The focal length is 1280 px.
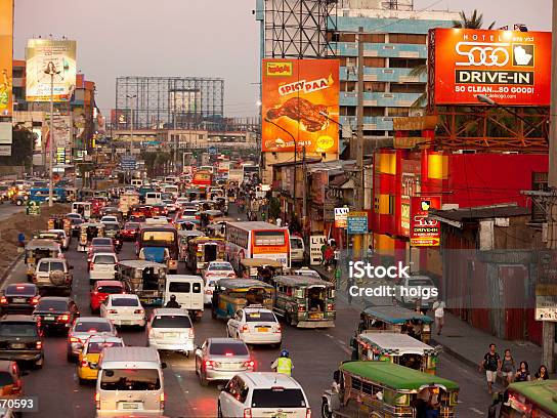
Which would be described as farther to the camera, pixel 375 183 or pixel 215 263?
pixel 375 183

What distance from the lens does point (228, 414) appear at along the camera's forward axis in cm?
2630

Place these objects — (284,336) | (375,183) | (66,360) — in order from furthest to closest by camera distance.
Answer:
(375,183), (284,336), (66,360)

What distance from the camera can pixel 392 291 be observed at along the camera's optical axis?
179 ft

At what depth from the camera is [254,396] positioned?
987 inches

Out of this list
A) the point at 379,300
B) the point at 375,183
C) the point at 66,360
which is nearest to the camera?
the point at 66,360

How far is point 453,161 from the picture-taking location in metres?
57.2

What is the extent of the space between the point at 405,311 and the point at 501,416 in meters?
15.1

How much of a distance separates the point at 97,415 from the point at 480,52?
1606 inches

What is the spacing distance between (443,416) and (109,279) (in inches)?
1301

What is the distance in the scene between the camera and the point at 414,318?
38.5 m

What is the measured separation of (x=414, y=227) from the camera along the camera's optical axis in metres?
54.1

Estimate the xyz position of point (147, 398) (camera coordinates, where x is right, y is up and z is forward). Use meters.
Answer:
(-2.71, -3.92, 26.55)

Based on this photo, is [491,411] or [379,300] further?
[379,300]

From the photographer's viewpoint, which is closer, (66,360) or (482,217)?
(66,360)

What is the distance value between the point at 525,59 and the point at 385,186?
10349 mm

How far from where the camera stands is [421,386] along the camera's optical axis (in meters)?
25.0

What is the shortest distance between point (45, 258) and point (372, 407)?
1313 inches

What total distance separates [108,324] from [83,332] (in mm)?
875

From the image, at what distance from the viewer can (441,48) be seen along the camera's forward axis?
2450 inches

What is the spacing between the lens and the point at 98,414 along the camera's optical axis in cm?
2646

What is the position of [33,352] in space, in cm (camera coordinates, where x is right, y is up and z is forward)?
(-681, -399, 3551)

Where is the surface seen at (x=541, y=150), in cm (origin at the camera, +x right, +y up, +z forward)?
(1280, 287, 6229)
